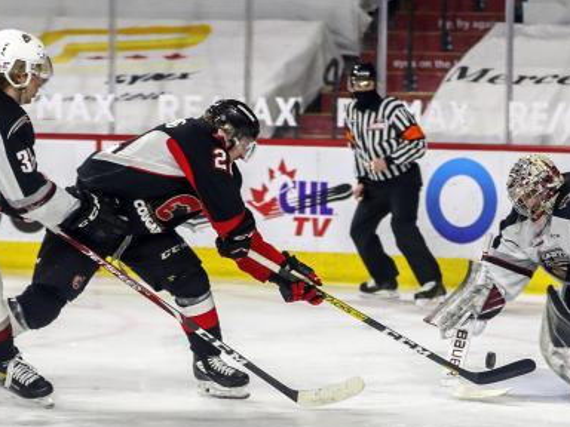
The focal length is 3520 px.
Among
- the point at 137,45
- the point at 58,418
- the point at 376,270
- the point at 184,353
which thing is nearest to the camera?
the point at 58,418

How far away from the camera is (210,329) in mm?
10245

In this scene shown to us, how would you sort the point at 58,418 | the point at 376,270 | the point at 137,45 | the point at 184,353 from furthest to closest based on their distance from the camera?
the point at 137,45 > the point at 376,270 > the point at 184,353 > the point at 58,418

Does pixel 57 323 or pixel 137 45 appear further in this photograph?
pixel 137 45

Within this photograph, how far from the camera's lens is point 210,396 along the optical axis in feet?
34.1

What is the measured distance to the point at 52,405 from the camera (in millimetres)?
9892

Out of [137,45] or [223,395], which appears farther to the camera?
[137,45]

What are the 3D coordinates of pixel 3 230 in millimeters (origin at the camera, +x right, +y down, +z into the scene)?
(-1375, 83, 17239)

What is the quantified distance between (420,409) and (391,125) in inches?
212

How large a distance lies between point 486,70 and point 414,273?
2.54m

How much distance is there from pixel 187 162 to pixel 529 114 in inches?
291

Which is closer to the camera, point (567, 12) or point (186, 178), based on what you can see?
point (186, 178)

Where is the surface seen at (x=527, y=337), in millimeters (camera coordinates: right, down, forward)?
(918, 469, 13315)

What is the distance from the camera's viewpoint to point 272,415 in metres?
9.78

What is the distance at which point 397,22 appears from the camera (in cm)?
2001

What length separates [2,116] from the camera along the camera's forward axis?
9324mm

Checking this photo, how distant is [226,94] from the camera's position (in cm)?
1848

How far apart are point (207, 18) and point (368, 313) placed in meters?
5.98

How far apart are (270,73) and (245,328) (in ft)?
17.9

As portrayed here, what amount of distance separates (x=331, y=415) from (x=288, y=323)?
3.83m

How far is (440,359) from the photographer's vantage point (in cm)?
1019

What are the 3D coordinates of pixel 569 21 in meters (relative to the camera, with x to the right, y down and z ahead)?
(1.59, -1.08, 19.73)

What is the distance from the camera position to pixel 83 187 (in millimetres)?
9884
